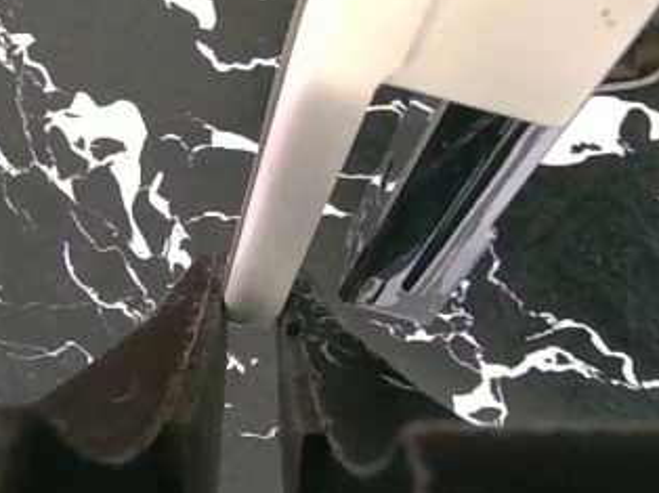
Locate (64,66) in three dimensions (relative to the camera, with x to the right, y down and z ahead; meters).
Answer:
(-0.086, -0.058, 0.255)

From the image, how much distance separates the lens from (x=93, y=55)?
0.249m

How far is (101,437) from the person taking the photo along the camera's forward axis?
0.072 metres

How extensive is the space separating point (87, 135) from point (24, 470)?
0.229 meters

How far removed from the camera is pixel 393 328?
22.5 cm

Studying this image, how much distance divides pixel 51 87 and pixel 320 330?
18.5 cm

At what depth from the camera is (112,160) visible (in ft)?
0.829

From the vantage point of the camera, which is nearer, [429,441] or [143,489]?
[429,441]

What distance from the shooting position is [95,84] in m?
0.251

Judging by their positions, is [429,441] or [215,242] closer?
[429,441]

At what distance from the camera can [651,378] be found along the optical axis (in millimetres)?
201

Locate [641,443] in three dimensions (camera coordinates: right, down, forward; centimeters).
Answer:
(1.3, 0.8, 3.5)

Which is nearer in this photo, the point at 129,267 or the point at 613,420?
the point at 613,420

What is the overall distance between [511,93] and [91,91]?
20.3 cm

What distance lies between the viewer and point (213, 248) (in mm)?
243

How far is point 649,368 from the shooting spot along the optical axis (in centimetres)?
20.1

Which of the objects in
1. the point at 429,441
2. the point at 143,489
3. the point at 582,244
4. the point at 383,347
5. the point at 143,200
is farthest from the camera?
the point at 143,200

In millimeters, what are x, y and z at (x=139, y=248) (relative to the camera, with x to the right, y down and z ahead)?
(-60, 1, 254)

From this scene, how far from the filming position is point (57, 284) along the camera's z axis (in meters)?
0.270

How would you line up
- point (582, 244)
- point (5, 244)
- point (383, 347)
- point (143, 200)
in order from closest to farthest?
1. point (582, 244)
2. point (383, 347)
3. point (143, 200)
4. point (5, 244)
